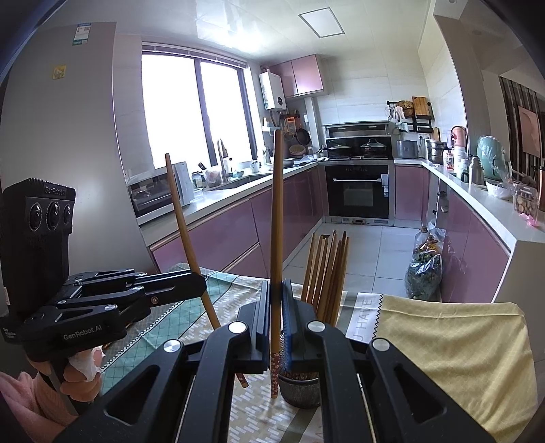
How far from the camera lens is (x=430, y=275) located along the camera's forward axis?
1.012 meters

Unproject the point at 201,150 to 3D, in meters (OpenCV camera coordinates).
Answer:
(-0.664, -0.790, 1.740)

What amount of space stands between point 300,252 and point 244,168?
3.345 ft

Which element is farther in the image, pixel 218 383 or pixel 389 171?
pixel 389 171

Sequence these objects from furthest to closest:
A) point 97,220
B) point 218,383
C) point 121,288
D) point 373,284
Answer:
1. point 373,284
2. point 97,220
3. point 121,288
4. point 218,383

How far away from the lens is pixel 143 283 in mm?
119

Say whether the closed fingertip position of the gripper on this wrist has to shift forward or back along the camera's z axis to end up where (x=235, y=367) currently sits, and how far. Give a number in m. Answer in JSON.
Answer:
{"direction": "back", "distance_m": 0.063}

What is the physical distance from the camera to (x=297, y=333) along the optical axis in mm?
77

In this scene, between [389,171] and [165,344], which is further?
[389,171]

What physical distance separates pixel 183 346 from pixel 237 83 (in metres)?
2.782

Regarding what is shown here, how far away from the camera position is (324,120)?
2.534 metres

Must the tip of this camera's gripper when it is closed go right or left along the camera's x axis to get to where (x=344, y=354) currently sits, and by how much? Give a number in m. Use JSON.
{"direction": "right", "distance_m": 0.023}

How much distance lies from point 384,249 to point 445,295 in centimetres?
94.7

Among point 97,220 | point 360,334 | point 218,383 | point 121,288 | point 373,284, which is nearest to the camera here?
point 218,383

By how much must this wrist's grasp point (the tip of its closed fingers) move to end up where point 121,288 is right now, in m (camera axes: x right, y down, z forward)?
(-0.122, 0.005, 0.001)

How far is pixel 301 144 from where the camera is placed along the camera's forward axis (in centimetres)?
270.9

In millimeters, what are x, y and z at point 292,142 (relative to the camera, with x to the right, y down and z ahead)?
(261, -1302, 2711)

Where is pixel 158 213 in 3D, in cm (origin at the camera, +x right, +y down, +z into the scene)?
(-59.5, -11.7, 96.6)

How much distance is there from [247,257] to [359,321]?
1048 mm

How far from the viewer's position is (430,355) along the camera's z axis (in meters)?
0.216

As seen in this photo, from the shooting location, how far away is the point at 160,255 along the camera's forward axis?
2.595ft

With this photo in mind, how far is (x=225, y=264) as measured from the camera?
1.153 meters

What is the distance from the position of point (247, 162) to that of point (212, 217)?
1.196m

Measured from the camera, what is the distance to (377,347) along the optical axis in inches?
2.45

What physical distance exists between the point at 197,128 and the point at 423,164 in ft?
7.297

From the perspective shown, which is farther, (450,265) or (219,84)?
(219,84)

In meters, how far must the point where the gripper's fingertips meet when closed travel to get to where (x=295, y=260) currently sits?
1.845
